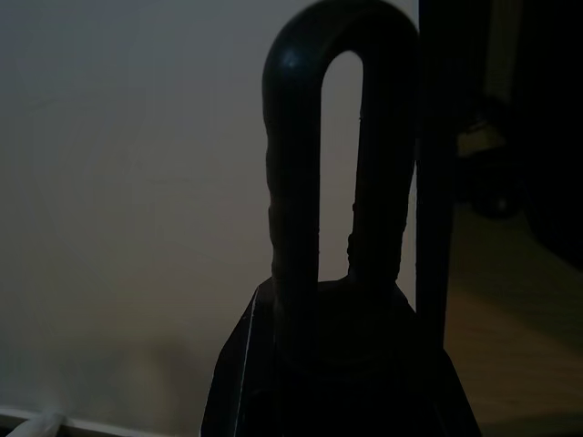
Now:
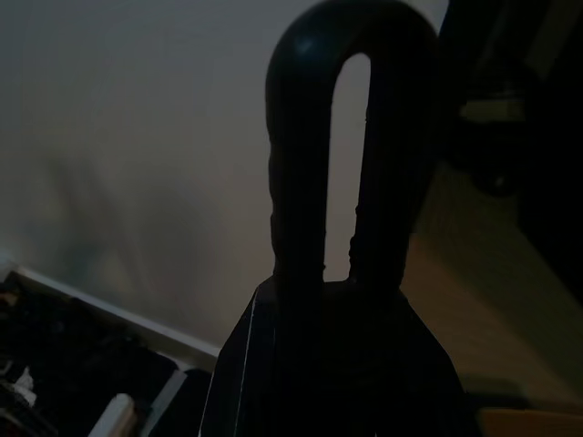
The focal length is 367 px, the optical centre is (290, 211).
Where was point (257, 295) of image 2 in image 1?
on the gripper
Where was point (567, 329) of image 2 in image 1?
out of view
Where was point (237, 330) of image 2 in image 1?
on the gripper
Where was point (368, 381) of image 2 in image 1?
on the gripper
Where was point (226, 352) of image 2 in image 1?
on the gripper
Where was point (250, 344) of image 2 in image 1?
on the gripper
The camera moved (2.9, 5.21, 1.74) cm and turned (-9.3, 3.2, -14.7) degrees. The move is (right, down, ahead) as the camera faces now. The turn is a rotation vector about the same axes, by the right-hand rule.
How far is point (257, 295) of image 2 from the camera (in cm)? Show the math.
Same point in image 1: it moves with the camera, so can't triangulate
Estimated depth ~ 7.8 cm
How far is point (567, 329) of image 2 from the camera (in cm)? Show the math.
Same point in image 1: out of view, so can't triangulate
Estimated depth ~ 89.9 cm
